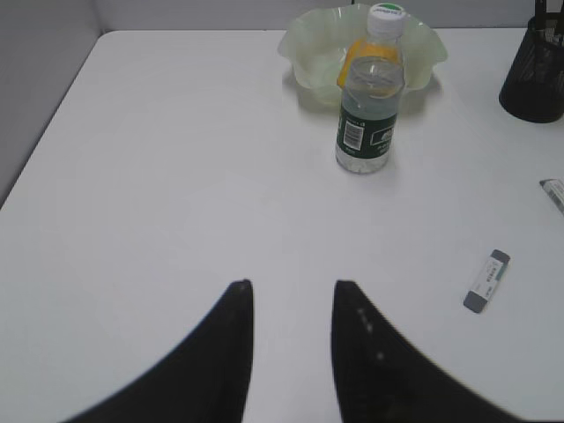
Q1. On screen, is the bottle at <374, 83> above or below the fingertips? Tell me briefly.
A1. The bottle at <374, 83> appears above the fingertips in the picture.

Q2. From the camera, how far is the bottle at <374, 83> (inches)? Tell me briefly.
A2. Depth: 15.6 inches.

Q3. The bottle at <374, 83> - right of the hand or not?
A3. Yes

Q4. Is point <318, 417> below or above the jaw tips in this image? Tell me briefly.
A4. Point <318, 417> appears below the jaw tips in the image.

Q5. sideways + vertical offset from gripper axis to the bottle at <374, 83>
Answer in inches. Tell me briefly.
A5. The gripper should go 3.2 inches right and 1.2 inches up.

